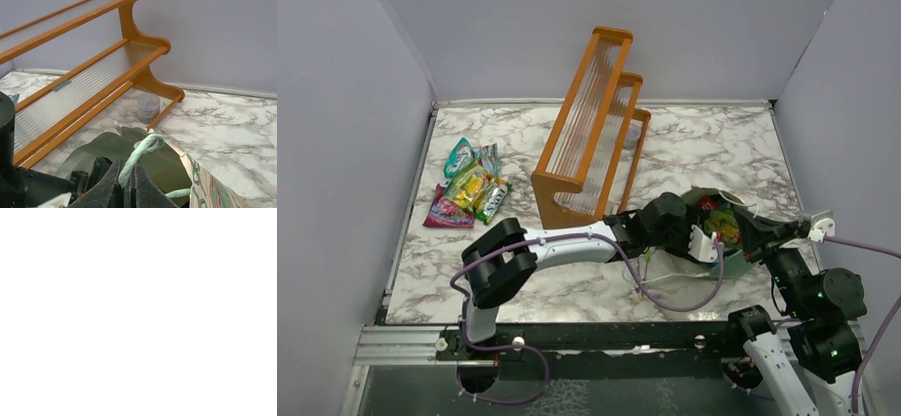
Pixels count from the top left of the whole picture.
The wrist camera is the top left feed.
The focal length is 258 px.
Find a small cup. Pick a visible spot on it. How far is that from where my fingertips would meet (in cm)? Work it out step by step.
Where the fingertips would meet: pixel (127, 164), depth ~ 14.9 cm
Small cup: pixel (149, 108), depth ~ 64.9 cm
Forward = object depth - fingertip depth = 64.9 - 14.9 = 50.0 cm
Right of the fingertips ~ 3.3 cm
Down from the fingertips ~ -7.8 cm
Total distance = sqrt(forward**2 + right**2 + down**2) = sqrt(50.0**2 + 3.3**2 + (-7.8)**2) = 50.7 cm
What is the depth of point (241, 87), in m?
0.753
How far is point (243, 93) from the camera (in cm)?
73.9
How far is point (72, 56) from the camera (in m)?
0.901
